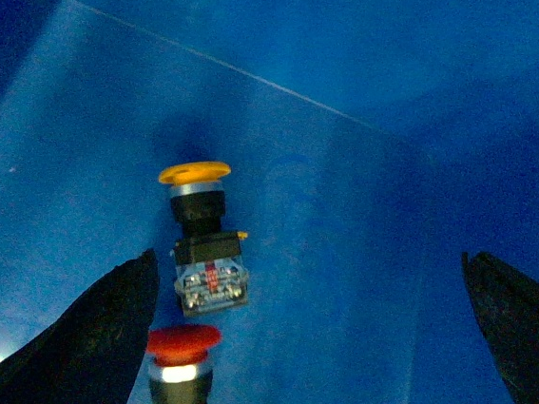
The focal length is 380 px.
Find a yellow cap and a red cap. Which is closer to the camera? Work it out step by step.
Yellow cap: pixel (200, 171), depth ≈ 19.3 cm
Red cap: pixel (177, 346), depth ≈ 17.2 cm
Compare the depths: 17.2 < 19.3
Answer: red cap
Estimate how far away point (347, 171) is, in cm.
26.6
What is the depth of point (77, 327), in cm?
7.2
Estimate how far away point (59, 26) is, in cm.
22.4
